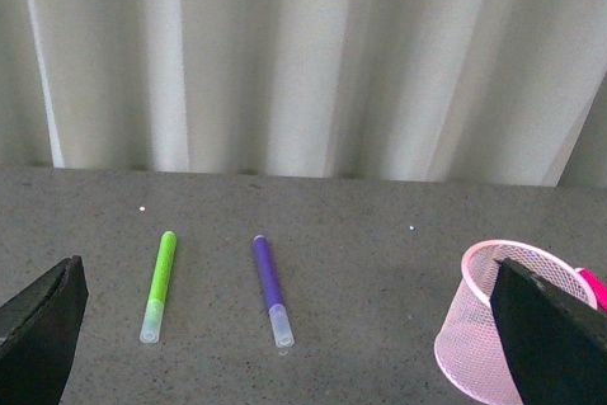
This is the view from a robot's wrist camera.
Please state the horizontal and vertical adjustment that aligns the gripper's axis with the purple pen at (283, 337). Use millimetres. Right: 31 mm, then down: 270 mm
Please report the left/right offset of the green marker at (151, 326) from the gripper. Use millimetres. Left: 82 mm
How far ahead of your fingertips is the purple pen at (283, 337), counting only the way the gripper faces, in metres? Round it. Approximately 0.23 m
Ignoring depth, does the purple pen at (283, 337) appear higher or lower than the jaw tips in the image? Lower
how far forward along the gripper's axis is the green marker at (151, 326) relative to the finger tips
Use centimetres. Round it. Approximately 23 cm
